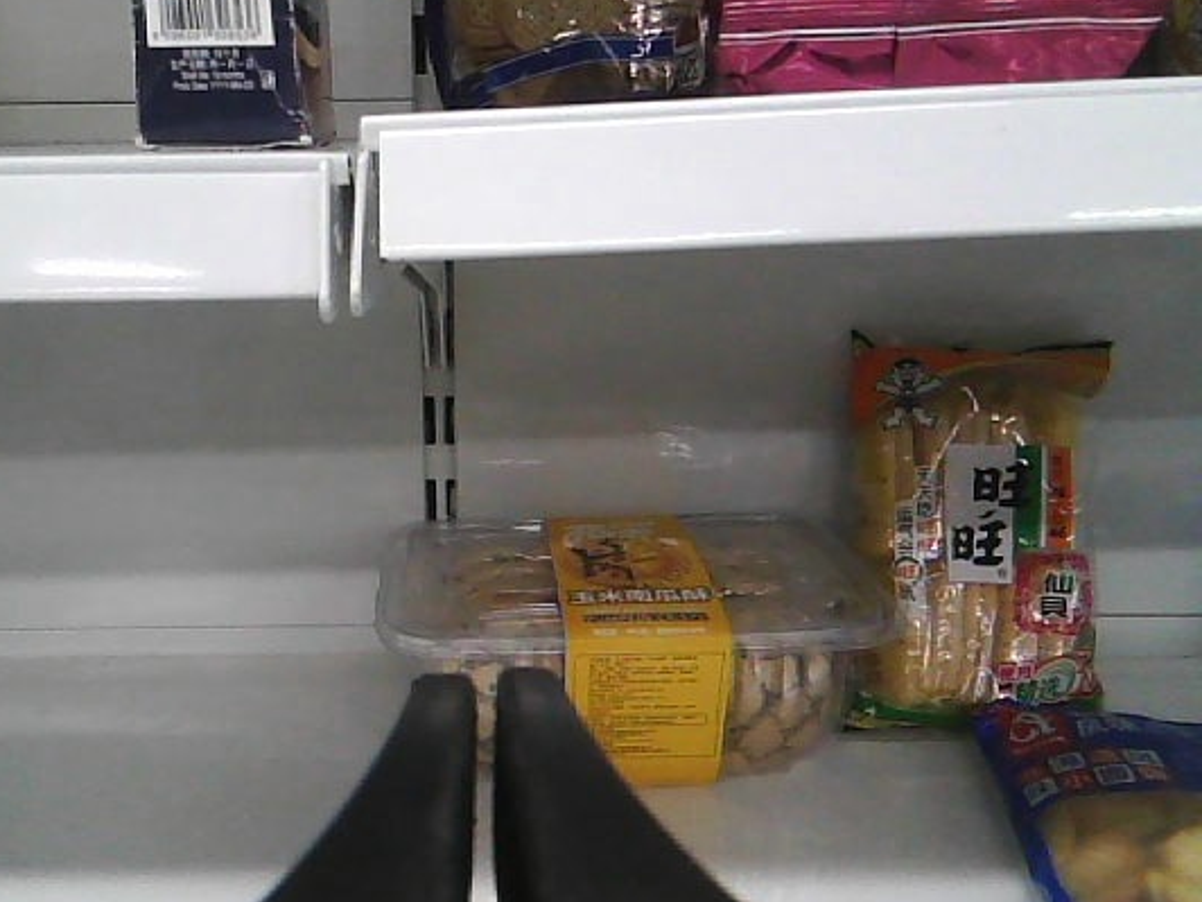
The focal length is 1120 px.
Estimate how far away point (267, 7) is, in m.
0.284
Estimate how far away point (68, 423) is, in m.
0.645
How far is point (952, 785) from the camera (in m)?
0.541
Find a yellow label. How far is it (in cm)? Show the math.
Position in the image: (638, 643)
Edges: (565, 659), (733, 640)
Span in pixels = √((733 - 565)² + (659 - 640)²) = 169 px
True span ≈ 7.4 cm
Depth = focal length × true span / span in pixels = 1120 × 7.4 / 169 = 49.0 cm
